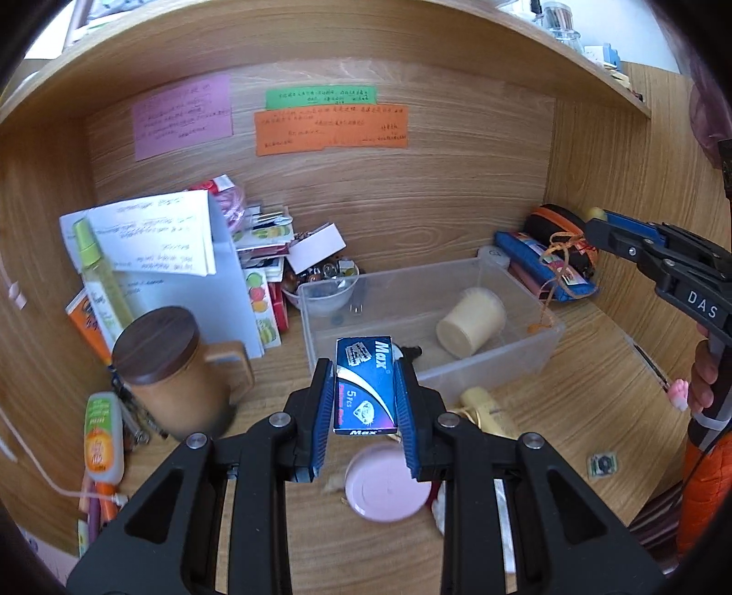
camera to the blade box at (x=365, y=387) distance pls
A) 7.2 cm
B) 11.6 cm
B) 11.6 cm
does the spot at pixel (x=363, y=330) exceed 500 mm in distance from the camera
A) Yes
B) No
B) No
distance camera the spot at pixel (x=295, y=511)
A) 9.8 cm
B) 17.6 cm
B) 17.6 cm
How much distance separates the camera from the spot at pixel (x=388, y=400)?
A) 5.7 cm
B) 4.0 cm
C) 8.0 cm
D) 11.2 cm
D) 11.2 cm
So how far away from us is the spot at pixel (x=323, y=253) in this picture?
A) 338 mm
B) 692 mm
A) 338 mm
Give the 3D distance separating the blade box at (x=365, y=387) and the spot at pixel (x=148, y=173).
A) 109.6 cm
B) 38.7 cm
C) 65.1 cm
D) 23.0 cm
B) 38.7 cm
